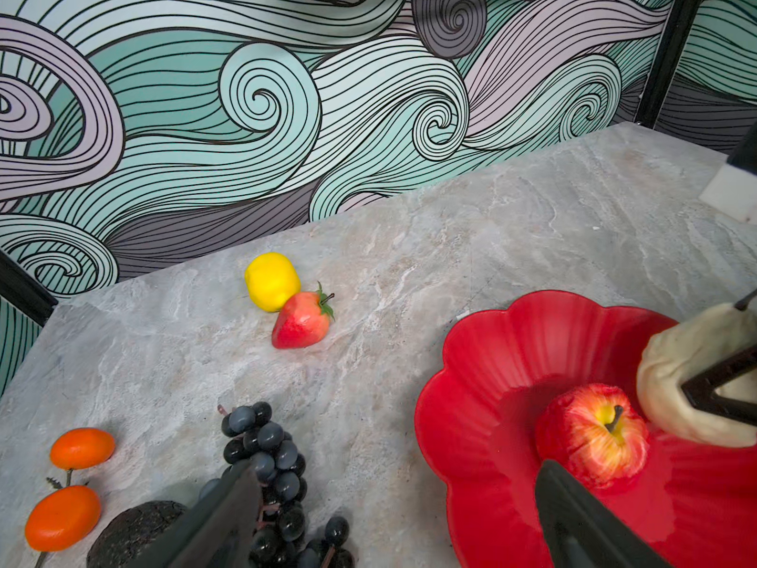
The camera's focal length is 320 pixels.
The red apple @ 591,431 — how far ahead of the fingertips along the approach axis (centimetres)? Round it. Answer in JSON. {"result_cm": 9}
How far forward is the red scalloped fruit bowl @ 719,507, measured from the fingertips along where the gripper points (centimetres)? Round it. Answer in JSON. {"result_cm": 7}
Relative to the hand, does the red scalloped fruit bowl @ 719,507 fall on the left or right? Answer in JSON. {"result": "right"}
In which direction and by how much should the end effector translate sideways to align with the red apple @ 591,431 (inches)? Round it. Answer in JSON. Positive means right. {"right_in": 5}
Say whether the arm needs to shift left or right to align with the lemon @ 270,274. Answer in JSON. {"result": "left"}
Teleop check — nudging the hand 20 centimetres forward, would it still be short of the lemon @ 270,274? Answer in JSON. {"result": true}
